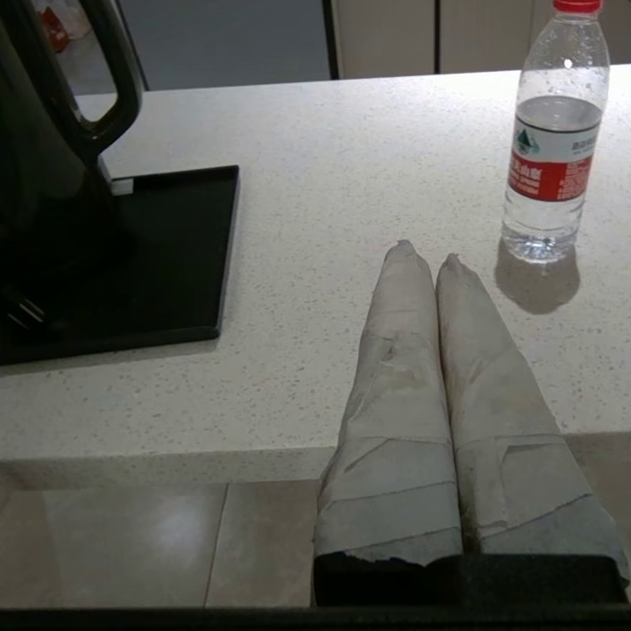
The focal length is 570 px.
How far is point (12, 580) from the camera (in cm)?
106.8
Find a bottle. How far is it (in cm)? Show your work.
Position in the image: (554, 149)
Edges: (512, 130), (597, 139)
Apparent span = sqrt((597 - 512)^2 + (139 - 130)^2) = 85 px
True span ≈ 5.9 cm
Depth = focal length * true span / apparent span = 570 * 5.9 / 85 = 39.6 cm
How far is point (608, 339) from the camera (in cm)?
39.9
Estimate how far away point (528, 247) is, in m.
0.453
